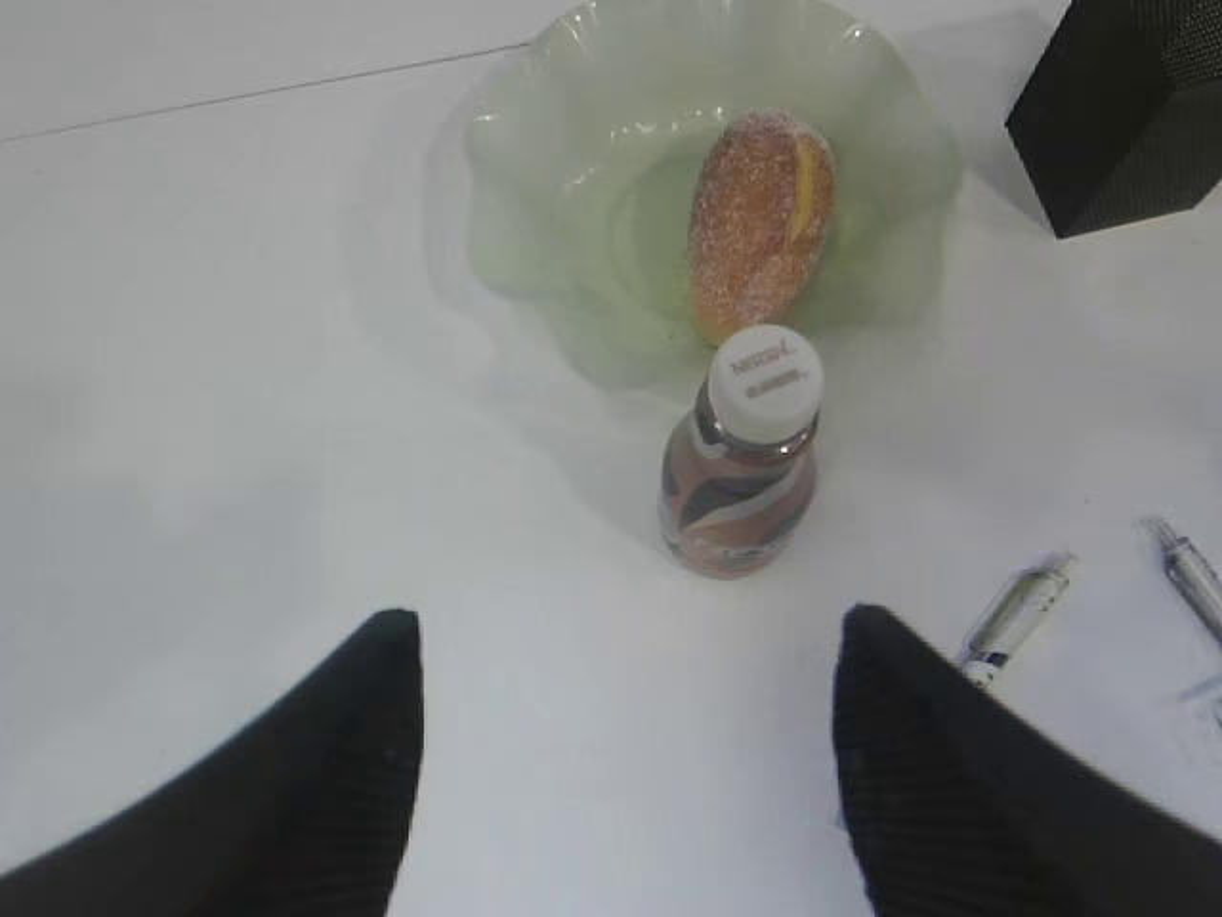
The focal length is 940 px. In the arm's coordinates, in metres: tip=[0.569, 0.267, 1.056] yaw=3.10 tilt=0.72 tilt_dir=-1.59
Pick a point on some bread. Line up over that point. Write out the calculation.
Bread: pixel (760, 209)
Going straight down, the gripper lands at: (628, 743)
Offset right in the image ≈ 0.054 m
Offset up in the image ≈ 0.212 m
Image right, in the arm's axes = (cos(yaw), sin(yaw)) = (cos(3.10), sin(3.10)) = (-0.999, 0.042)
Image up, in the arm's axes = (-sin(yaw), cos(yaw)) = (-0.042, -0.999)
Move = offset right × image right + offset up × image up = 0.054 × (-0.999, 0.042) + 0.212 × (-0.042, -0.999) = (-0.063, -0.210) m
New position = tip + move = (0.569, 0.267) + (-0.063, -0.210) = (0.506, 0.057) m
Distance to move = √((-0.063)² + (-0.210)²) = 0.219 m
Lined up to begin with (within 0.02 m)? 0.219 ≥ 0.02, so no
